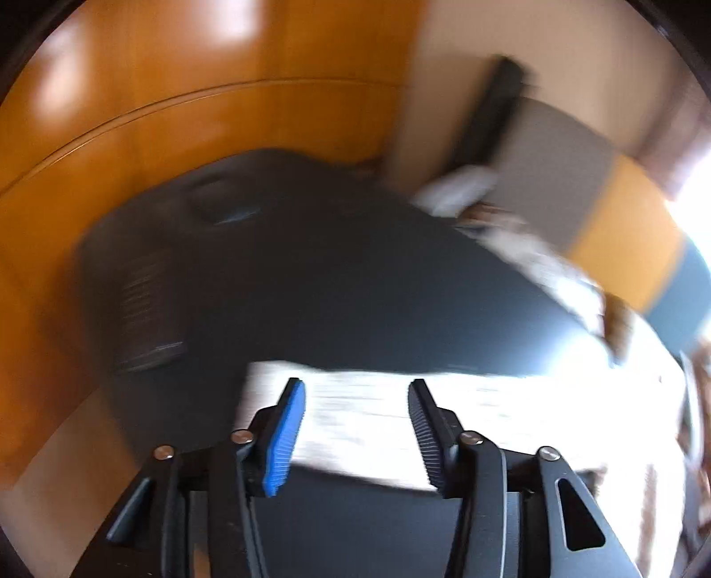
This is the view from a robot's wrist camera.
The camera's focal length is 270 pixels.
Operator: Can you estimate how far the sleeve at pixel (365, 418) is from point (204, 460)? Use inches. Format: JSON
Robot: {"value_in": 8}
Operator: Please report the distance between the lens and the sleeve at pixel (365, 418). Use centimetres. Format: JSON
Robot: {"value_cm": 24}
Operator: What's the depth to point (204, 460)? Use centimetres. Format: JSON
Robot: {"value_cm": 7}
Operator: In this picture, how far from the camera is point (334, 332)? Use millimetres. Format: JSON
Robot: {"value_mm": 302}
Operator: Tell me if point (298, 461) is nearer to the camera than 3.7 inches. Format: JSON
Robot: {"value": false}
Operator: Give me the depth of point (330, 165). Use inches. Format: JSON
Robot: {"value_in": 24}
